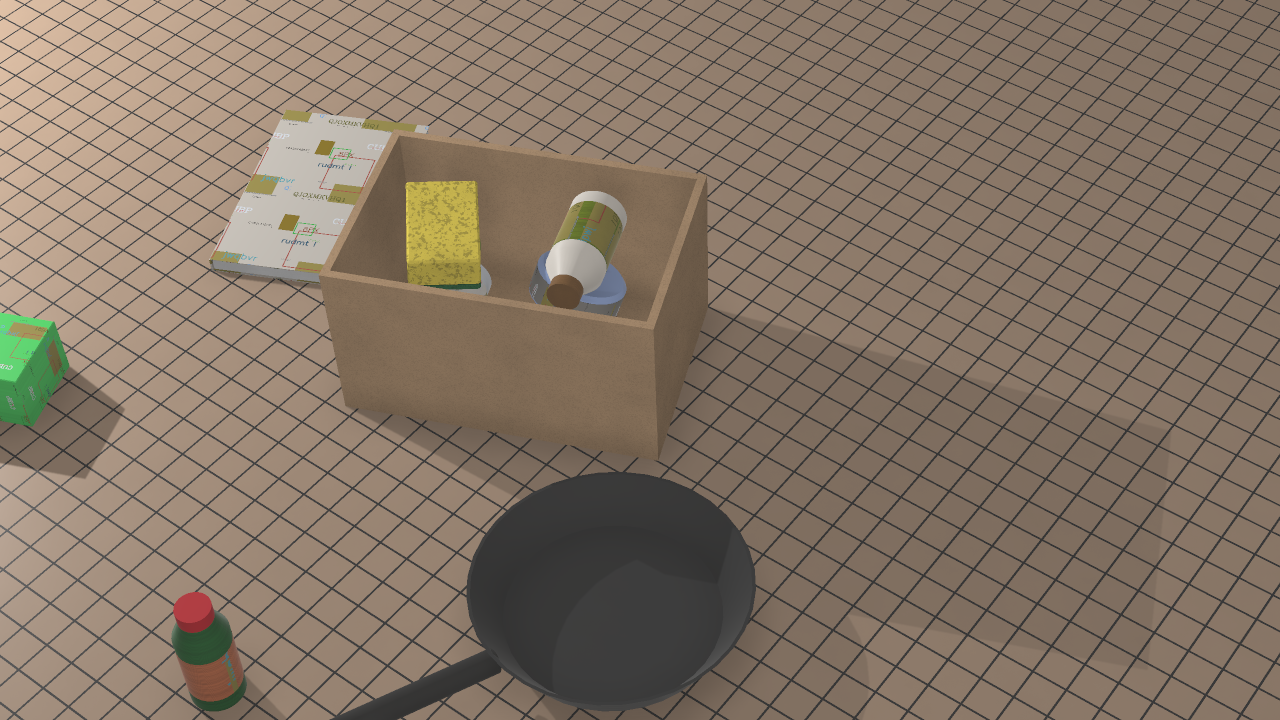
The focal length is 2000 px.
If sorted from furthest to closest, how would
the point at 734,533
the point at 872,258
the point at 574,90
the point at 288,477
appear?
the point at 574,90 > the point at 872,258 > the point at 288,477 > the point at 734,533

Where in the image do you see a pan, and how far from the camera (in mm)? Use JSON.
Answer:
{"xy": [598, 596], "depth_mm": 1701}

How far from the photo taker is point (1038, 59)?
218.4 cm

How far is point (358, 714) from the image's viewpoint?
1552 millimetres

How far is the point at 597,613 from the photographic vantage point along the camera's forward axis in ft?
5.541

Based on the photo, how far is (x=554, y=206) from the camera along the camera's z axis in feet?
6.175

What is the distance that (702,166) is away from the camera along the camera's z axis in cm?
208.0

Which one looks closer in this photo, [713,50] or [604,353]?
[604,353]

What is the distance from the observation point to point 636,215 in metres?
1.864

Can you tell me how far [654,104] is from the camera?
7.058 feet

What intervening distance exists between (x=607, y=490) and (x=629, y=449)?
7.3 centimetres

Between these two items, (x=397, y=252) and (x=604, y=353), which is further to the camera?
(x=397, y=252)

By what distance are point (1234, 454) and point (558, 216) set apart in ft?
2.146

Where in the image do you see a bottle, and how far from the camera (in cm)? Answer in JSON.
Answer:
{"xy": [584, 247], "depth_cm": 175.7}

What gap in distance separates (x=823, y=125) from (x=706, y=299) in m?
0.303

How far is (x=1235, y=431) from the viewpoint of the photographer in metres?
1.811

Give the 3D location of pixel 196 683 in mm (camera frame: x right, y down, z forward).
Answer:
(-356, 260, 1610)

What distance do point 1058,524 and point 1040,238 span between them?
0.363 meters

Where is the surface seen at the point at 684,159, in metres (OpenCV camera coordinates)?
(0.046, -0.209, 2.089)
